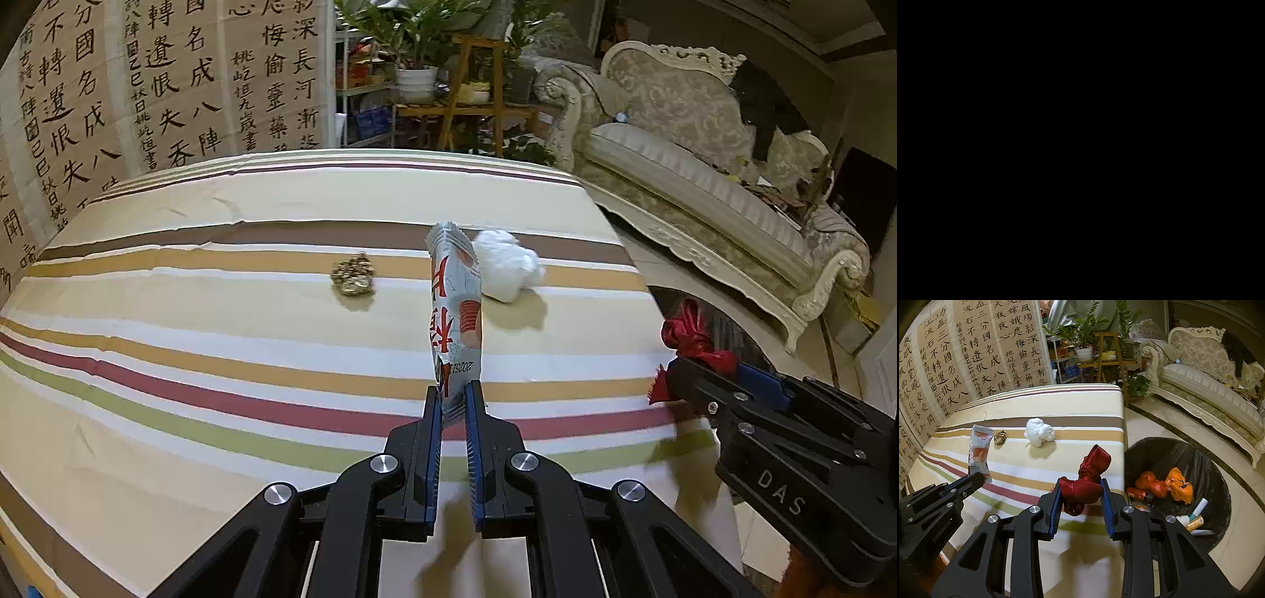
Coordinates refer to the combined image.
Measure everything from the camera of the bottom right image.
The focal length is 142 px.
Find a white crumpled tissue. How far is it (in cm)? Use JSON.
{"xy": [1039, 434], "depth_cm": 19.7}
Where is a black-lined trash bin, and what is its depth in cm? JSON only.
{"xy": [1203, 460], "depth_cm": 24.3}
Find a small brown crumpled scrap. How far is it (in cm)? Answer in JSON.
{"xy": [1000, 437], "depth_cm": 23.4}
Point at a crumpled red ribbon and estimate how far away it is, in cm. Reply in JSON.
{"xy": [1089, 475], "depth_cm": 11.6}
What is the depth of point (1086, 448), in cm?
20.0
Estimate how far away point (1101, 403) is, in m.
0.284
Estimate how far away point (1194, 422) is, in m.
1.116
